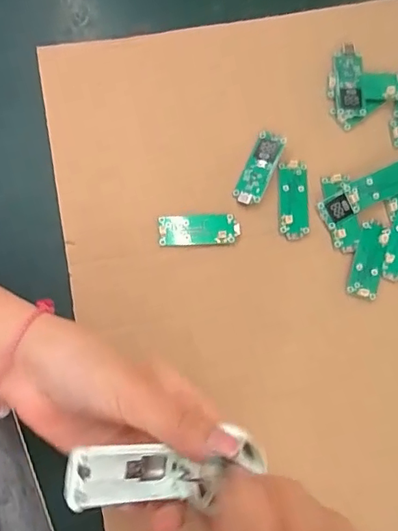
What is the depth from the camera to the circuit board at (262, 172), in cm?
32.7
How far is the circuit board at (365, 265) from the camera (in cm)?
31.8
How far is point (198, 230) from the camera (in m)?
0.316
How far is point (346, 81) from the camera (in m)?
0.338
